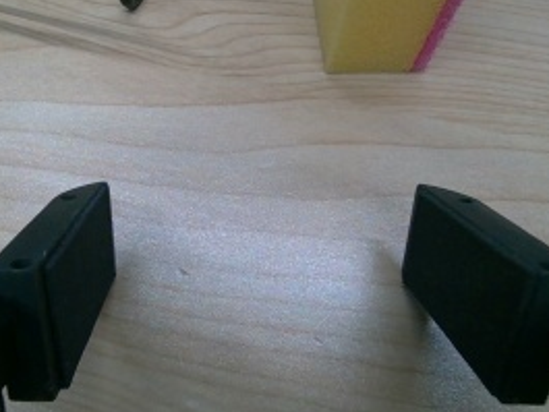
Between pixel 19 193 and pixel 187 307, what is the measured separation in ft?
0.174

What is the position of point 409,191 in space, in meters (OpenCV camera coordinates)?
(0.034, -0.004, 0.121)

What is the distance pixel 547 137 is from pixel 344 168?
0.195 feet

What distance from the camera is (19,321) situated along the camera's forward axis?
0.060 meters

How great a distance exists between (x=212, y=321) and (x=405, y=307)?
0.144 ft

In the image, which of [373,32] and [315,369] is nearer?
[315,369]

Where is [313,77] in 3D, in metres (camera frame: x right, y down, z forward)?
(0.011, -0.038, 0.135)

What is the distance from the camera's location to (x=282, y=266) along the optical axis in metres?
0.108

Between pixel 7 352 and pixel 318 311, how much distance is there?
0.211 feet

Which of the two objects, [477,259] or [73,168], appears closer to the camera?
[477,259]

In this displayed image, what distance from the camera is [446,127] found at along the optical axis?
132 mm

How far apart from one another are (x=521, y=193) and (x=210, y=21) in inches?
4.05

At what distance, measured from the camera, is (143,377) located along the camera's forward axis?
0.093 metres

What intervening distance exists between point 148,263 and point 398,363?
0.060 meters

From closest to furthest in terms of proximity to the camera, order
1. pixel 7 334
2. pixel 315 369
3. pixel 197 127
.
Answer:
pixel 7 334
pixel 315 369
pixel 197 127

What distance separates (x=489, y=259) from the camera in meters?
0.073

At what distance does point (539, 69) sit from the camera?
0.479 ft

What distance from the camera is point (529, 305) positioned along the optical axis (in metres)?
0.066

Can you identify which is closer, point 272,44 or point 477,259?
point 477,259

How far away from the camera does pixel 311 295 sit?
105mm

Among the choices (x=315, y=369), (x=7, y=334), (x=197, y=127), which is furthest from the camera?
(x=197, y=127)

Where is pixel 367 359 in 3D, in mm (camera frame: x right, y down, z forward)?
(20, 33, 100)

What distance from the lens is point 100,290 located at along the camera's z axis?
8.2 centimetres
